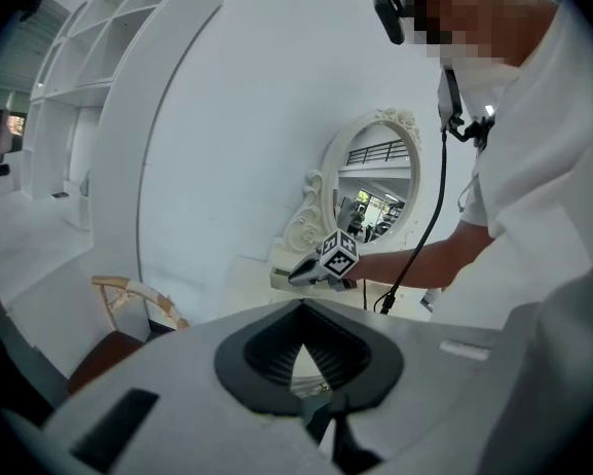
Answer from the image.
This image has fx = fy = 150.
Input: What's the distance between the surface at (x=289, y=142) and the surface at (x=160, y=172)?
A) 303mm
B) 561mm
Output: B
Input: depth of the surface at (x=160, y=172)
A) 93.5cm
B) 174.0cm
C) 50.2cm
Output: C
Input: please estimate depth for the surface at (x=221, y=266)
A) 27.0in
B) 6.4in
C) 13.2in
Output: A
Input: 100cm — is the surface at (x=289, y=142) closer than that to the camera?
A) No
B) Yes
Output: B
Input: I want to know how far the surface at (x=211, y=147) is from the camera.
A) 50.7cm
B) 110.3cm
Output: A
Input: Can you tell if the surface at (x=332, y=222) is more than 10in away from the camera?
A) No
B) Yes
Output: B
